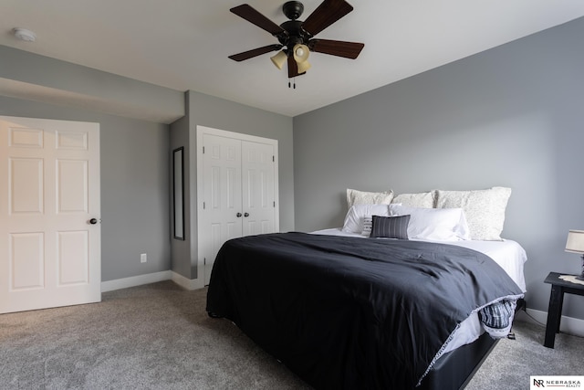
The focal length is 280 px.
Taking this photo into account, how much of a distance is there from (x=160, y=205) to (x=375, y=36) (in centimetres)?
345

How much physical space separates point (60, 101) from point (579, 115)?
5096mm

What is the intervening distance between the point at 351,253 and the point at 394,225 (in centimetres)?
102

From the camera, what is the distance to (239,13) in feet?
5.78

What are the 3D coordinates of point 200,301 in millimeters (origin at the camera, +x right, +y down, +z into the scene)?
(-1031, 1201, 3154)

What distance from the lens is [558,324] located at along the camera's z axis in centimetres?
230

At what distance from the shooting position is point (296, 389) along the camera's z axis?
164 cm

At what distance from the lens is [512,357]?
77.3 inches

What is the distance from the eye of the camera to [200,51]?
2.74 m

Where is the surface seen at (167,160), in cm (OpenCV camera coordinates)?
(-183, -51, 412)

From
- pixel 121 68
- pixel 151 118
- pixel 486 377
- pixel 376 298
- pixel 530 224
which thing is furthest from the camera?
pixel 151 118

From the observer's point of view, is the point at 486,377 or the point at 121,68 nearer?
the point at 486,377

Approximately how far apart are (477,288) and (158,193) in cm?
391

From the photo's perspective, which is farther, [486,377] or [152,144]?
[152,144]

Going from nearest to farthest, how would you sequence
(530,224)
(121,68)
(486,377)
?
(486,377)
(530,224)
(121,68)

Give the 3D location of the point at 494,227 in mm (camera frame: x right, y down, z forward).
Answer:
(1821, 296, 2527)

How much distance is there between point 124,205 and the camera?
3.75 meters

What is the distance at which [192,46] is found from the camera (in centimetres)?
265

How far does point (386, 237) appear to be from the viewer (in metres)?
2.69

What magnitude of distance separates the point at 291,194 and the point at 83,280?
3.04 m

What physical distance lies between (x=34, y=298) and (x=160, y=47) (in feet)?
9.44

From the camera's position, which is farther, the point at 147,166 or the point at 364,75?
the point at 147,166

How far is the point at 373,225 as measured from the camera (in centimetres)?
284
